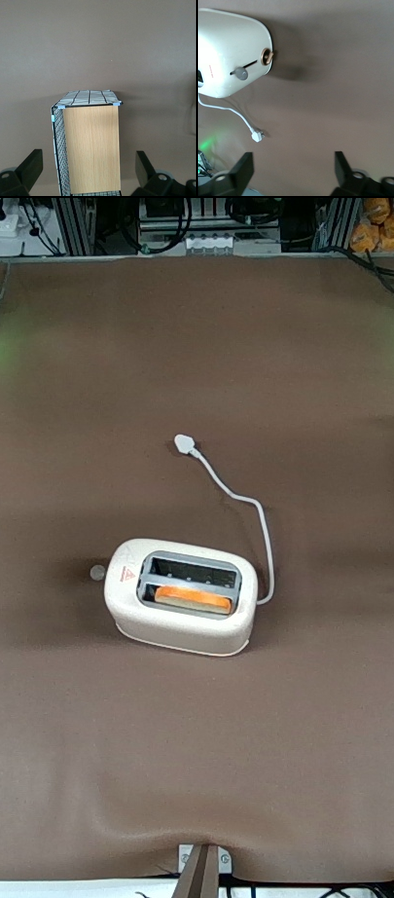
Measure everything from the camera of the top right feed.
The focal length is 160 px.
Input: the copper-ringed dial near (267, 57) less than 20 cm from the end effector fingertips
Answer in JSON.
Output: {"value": false}
